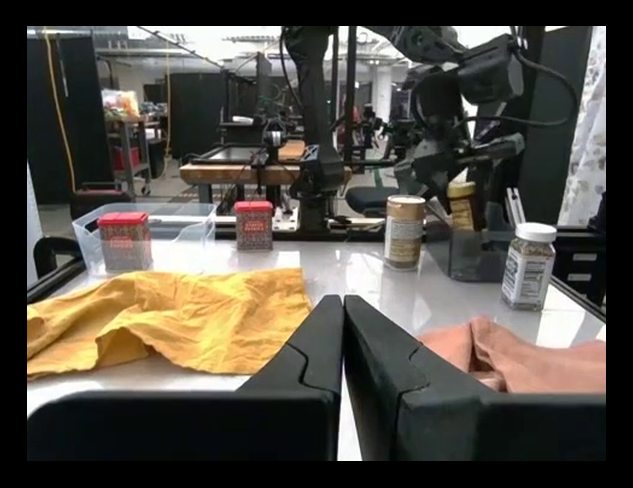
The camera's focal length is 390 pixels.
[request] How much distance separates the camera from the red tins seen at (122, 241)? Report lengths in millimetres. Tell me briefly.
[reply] The red tins seen at (122, 241) sits about 576 mm away.
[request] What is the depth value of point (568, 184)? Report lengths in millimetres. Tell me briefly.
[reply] That's 2884 mm.
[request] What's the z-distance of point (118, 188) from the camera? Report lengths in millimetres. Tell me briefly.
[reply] About 3503 mm from the camera.
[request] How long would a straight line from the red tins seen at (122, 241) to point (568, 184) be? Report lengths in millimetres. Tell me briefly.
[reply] About 3172 mm.
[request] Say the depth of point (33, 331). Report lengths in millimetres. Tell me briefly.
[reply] Approximately 391 mm.
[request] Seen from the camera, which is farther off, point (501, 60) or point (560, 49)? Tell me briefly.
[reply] Point (560, 49) is the more distant one.
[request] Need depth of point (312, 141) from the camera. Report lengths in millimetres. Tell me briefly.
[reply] Close to 729 mm.
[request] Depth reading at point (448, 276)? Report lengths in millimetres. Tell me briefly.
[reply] Its depth is about 606 mm.
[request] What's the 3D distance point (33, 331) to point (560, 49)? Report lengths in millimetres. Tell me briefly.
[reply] The distance is about 3285 mm.
